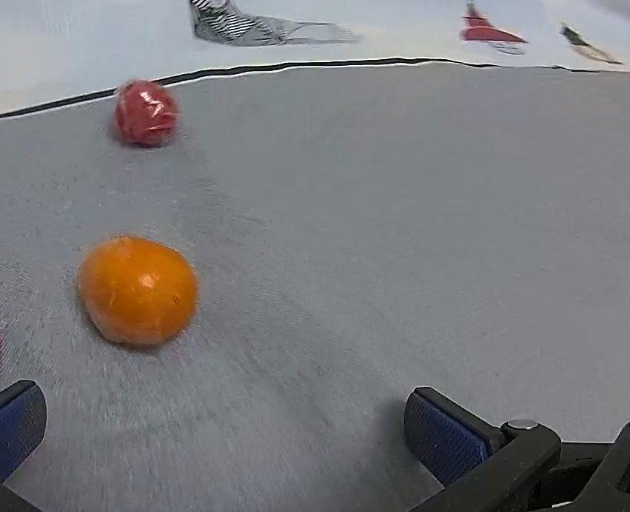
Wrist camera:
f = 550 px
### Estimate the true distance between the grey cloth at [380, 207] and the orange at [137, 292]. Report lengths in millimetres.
119

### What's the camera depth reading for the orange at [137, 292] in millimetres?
161

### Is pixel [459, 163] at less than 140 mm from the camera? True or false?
False

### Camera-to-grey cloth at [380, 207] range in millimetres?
241

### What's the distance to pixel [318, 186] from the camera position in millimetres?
247

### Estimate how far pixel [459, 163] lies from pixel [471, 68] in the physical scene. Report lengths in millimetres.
149

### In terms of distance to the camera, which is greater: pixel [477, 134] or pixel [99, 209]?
pixel [477, 134]

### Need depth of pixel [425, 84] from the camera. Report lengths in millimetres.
350

